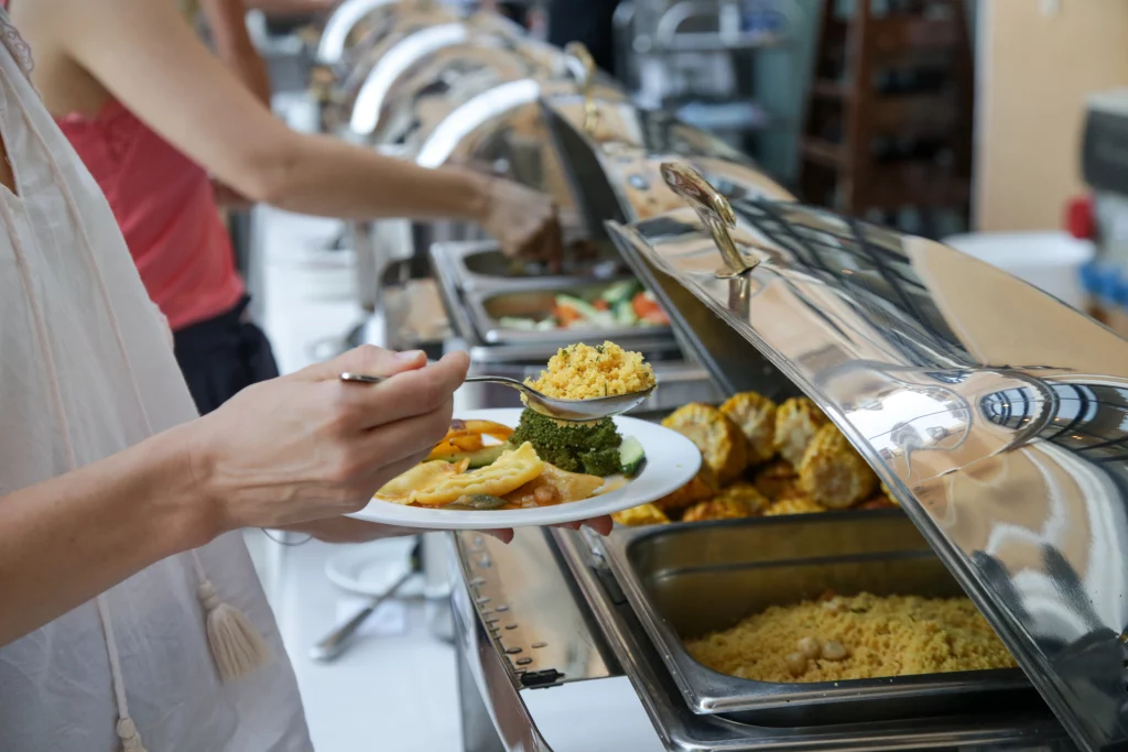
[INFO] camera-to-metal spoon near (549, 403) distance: 116.2cm
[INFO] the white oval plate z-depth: 116.9cm
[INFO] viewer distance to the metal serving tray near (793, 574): 132.8cm
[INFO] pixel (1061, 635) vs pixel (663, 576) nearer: pixel (1061, 635)
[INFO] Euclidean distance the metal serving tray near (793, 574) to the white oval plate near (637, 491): 21.4cm
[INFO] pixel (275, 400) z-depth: 101.2cm
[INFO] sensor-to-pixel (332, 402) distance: 99.4cm
